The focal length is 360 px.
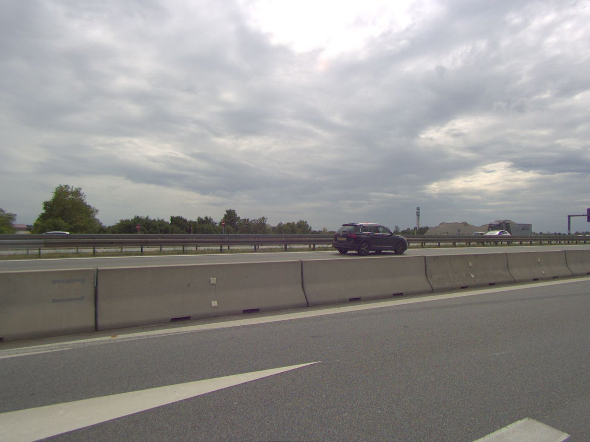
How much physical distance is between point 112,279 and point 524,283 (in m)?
9.90

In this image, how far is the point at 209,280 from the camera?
5.93m

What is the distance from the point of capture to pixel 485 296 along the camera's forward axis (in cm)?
782

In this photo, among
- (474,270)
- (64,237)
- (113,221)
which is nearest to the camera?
(474,270)

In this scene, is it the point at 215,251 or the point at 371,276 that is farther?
the point at 215,251

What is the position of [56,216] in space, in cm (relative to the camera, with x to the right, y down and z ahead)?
(-3628, -75, 5397)

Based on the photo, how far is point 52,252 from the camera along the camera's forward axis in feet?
50.5

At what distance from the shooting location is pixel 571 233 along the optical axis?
41732mm

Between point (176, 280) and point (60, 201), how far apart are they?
66.2 meters

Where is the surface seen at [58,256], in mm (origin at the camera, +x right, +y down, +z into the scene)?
(-9320, 1330, 13978)

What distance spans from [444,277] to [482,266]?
1.73 meters

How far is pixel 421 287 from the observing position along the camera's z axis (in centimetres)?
848

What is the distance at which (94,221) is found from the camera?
6640 centimetres

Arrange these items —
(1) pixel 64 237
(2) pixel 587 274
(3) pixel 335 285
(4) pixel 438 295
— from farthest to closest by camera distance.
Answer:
(1) pixel 64 237 → (2) pixel 587 274 → (4) pixel 438 295 → (3) pixel 335 285

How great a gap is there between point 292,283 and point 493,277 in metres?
6.31

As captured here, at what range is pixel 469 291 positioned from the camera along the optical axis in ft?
27.7

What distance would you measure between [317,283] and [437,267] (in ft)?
11.9

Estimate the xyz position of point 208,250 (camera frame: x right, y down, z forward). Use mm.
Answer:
(-4369, 1438, 18154)

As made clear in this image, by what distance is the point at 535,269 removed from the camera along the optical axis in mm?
11393

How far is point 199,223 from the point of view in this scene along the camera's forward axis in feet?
222

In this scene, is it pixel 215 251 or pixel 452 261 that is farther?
pixel 215 251

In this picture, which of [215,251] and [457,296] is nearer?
[457,296]

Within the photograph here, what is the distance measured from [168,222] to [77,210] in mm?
17288
